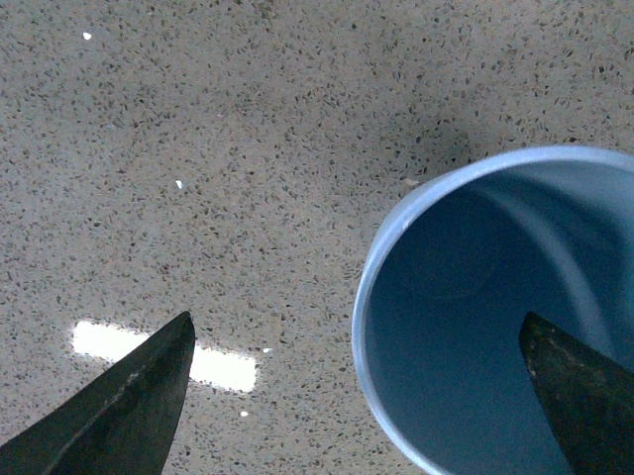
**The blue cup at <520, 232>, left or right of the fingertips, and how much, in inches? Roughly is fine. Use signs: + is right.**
3

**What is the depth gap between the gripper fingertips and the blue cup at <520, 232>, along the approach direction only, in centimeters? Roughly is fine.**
7

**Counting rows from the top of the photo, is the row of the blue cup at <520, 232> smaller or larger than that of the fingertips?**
smaller

